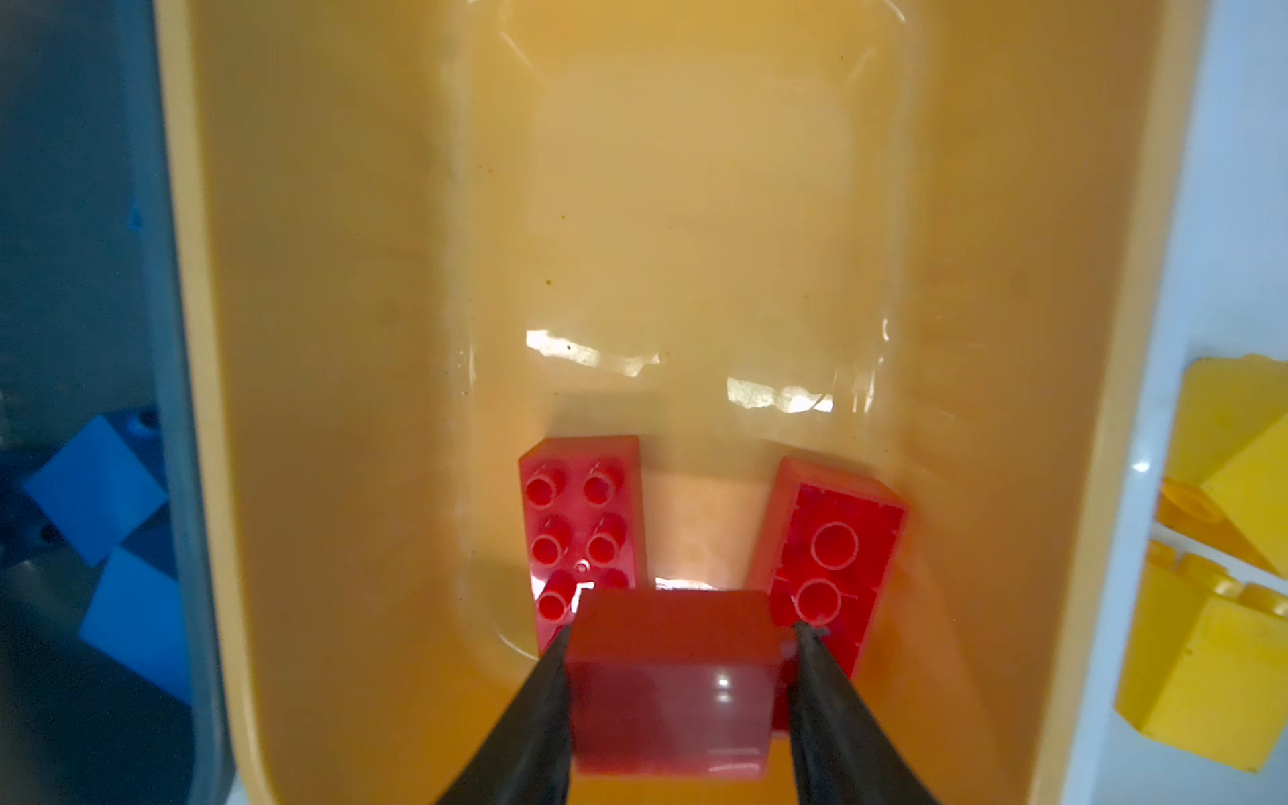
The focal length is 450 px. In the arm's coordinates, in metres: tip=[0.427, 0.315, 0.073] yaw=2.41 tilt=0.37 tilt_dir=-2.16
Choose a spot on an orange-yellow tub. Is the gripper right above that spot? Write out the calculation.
Orange-yellow tub: at (744, 230)
Spot straight below the gripper: (671, 650)
Gap right in the image ≈ 0.020 m
Gap up in the image ≈ 0.092 m
Image right, in the arm's axes = (cos(yaw), sin(yaw)) = (cos(2.41), sin(2.41)) = (-0.744, 0.668)
Image up, in the arm's axes = (-sin(yaw), cos(yaw)) = (-0.668, -0.744)
Move = gap right × image right + gap up × image up = 0.020 × (-0.744, 0.668) + 0.092 × (-0.668, -0.744) = (-0.076, -0.055) m
Goal = tip + move = (0.427, 0.315) + (-0.076, -0.055) = (0.351, 0.260) m
Distance to move = √((-0.076)² + (-0.055)²) = 0.094 m
Lined up (within 0.02 m)? 0.094 ≥ 0.02, so no
